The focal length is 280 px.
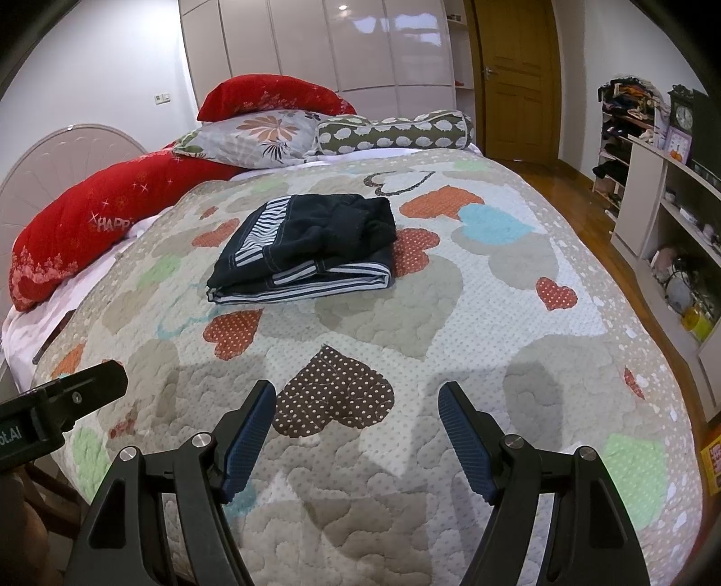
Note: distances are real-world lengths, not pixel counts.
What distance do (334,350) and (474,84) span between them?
2850 millimetres

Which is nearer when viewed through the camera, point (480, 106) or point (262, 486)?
point (262, 486)

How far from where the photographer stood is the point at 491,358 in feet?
0.568

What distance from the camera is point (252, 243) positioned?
0.236 m

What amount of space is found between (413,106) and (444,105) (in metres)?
0.231

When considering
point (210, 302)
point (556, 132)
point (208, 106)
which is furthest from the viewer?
point (556, 132)

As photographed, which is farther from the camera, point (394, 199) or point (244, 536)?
point (394, 199)

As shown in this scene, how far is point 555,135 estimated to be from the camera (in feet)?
6.097

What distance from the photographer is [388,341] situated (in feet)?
0.653

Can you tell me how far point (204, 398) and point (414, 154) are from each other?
61.3cm

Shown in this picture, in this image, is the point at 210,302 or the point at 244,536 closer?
the point at 244,536

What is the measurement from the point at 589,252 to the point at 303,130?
806 mm

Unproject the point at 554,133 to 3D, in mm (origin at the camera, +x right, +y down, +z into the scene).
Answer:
(2025, -1809, 1849)

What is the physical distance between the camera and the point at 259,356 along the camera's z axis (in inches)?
8.14

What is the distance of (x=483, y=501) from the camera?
4.24 inches

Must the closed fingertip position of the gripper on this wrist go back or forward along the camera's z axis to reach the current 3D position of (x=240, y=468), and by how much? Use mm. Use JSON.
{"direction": "back", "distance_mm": 59}

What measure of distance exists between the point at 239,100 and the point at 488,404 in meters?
0.947

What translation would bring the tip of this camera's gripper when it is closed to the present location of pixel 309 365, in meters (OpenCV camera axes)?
(-0.034, 0.003, 0.064)

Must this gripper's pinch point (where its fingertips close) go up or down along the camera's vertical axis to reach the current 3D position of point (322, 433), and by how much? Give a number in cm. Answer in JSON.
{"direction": "down", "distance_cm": 3.7}

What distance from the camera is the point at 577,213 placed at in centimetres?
141.8

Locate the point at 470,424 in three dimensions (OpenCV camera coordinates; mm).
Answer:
(38, 38, 82)

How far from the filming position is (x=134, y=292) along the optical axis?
12.80 inches

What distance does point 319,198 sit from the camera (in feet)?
0.869

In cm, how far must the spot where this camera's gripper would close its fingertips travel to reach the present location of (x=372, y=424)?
4.0

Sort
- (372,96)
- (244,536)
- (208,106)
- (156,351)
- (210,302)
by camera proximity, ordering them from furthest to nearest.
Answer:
(372,96), (208,106), (210,302), (156,351), (244,536)

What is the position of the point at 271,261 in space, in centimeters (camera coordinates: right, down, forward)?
(-6.9, -4.0, 21.9)

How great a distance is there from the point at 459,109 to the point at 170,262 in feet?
8.481
